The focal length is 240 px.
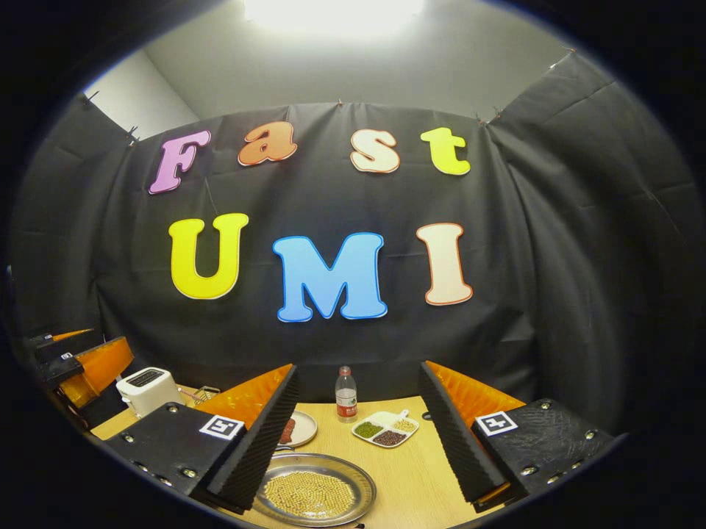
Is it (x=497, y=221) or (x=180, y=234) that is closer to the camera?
(x=180, y=234)

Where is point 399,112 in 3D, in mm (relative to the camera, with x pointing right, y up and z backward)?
(209, 786, -843)

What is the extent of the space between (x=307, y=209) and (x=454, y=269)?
534mm

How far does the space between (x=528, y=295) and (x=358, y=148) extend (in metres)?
0.877

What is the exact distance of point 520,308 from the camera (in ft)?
2.235

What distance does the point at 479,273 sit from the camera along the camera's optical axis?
2.433 feet

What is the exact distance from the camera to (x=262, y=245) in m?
0.718

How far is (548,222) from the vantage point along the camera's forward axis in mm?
624

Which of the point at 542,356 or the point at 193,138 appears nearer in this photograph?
the point at 542,356

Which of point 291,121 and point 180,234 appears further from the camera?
point 291,121

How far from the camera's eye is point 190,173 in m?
0.701

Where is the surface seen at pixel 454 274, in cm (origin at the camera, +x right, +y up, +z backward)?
(33.6, -3.6, -73.4)

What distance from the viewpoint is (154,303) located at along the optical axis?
617 millimetres

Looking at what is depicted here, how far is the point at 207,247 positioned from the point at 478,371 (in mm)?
1062

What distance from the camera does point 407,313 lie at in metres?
0.723

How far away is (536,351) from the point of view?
0.592m

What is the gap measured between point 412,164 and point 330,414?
3.369ft

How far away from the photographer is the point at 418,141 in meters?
0.817

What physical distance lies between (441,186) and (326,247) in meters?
0.490

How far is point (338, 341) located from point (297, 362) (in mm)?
160

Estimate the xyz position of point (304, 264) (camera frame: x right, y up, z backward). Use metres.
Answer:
(-0.151, 0.002, -0.719)
